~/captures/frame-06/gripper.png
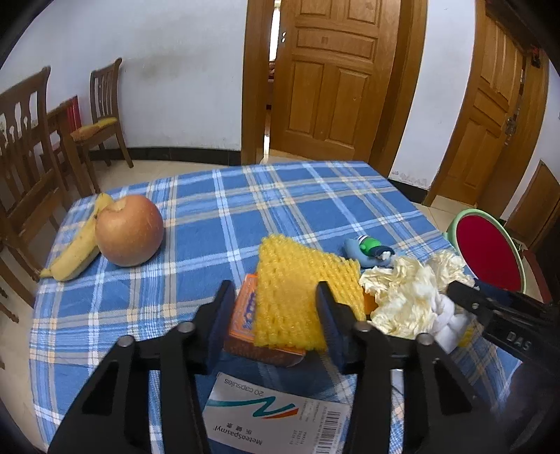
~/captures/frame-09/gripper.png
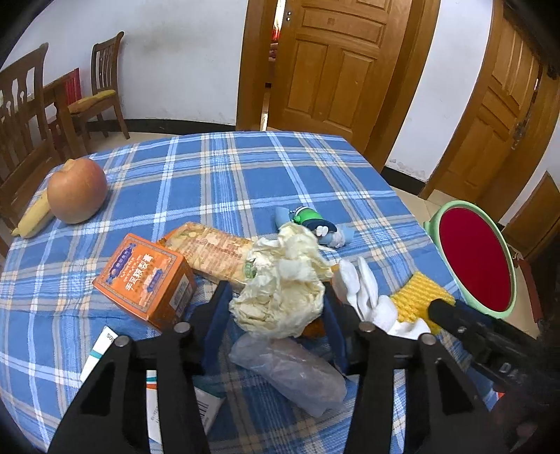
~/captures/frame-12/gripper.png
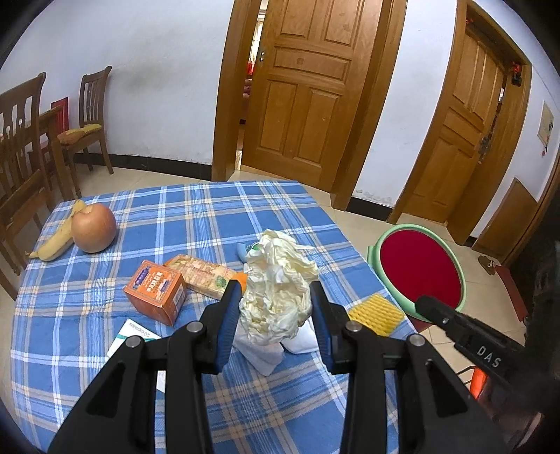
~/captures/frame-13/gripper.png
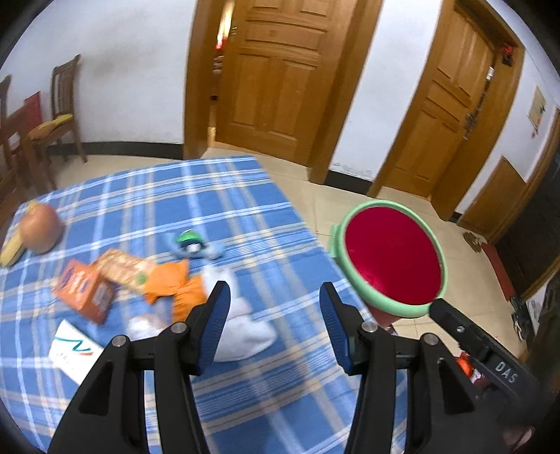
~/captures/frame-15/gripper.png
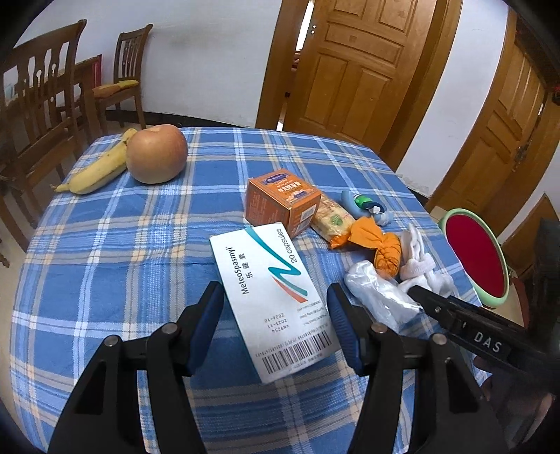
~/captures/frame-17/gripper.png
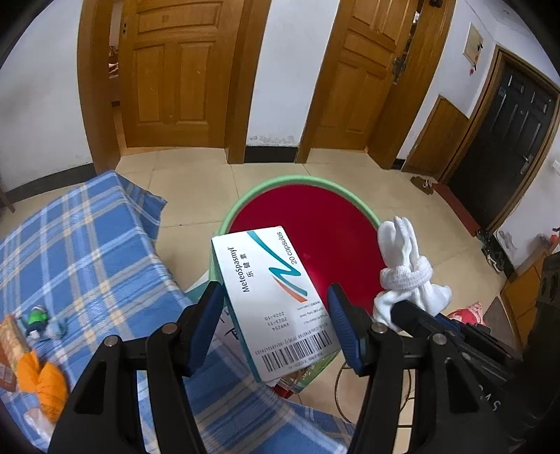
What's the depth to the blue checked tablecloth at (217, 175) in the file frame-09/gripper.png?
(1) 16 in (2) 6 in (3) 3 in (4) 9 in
(4)
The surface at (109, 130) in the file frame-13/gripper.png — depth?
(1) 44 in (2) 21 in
(1)
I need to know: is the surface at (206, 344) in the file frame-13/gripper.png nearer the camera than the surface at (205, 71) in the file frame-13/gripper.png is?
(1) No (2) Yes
(2)
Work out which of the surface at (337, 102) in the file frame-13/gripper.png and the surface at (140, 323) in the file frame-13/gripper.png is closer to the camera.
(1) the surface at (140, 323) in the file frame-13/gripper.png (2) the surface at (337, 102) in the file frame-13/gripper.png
(1)
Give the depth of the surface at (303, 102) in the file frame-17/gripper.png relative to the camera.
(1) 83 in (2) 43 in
(2)
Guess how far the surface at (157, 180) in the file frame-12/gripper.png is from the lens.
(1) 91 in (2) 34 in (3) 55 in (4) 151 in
(3)
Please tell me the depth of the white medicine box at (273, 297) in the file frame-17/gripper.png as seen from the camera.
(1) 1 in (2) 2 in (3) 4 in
(3)
